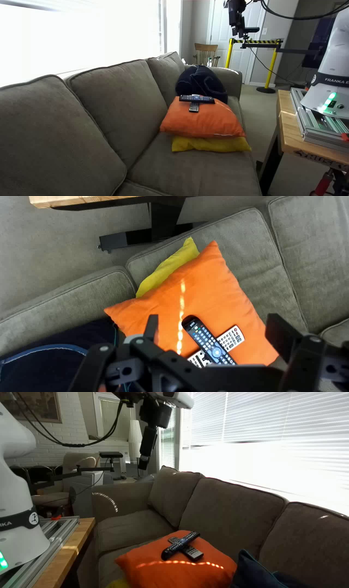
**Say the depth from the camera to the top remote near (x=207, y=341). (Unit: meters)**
It's about 0.494 m away.

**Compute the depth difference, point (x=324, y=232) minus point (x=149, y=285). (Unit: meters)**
Roughly 0.120 m farther from the camera.

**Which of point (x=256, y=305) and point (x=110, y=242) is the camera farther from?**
Point (x=110, y=242) is deeper.

